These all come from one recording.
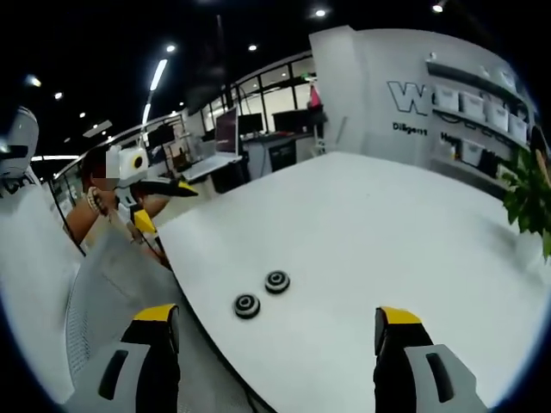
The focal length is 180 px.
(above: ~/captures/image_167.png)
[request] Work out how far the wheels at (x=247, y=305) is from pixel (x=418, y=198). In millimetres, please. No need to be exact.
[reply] 636 mm
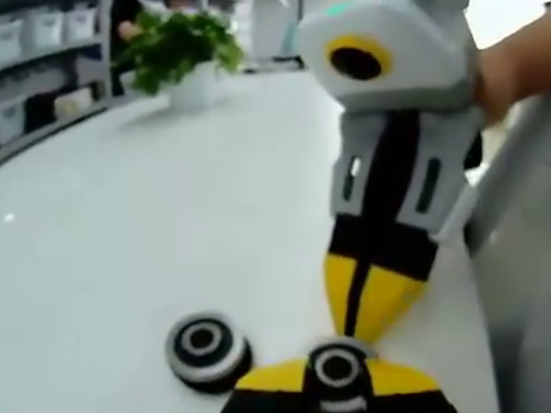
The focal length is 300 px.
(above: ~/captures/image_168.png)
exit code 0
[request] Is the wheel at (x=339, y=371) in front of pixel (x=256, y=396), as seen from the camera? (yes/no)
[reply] no
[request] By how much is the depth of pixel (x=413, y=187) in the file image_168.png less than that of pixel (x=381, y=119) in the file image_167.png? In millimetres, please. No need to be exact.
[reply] 1700 mm
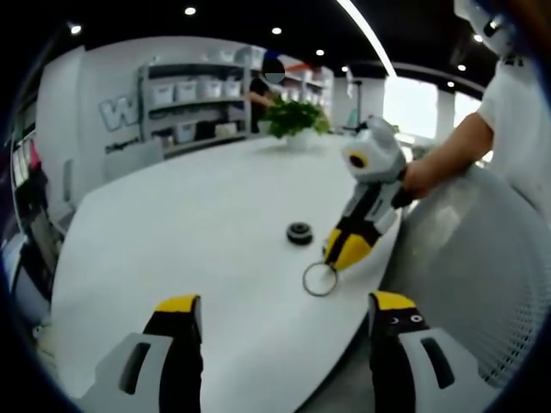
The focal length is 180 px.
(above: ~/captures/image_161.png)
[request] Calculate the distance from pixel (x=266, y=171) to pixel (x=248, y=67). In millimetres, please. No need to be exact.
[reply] 2283 mm
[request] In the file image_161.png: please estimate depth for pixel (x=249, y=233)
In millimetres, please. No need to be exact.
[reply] 319 mm
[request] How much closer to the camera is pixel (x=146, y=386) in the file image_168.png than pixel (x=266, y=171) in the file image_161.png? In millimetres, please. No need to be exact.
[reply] 500 mm
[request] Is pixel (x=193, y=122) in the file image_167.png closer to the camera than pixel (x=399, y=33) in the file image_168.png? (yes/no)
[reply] no
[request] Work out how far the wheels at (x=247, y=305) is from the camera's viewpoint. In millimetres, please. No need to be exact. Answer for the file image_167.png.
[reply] 259 mm
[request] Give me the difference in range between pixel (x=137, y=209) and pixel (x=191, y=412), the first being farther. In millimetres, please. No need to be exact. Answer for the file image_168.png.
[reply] 185 mm
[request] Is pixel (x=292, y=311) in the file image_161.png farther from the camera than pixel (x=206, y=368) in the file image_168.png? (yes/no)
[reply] yes
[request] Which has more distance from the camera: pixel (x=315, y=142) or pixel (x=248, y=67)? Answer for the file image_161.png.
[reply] pixel (x=248, y=67)
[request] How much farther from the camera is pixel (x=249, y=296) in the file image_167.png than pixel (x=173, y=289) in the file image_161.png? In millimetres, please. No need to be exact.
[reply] 71 mm
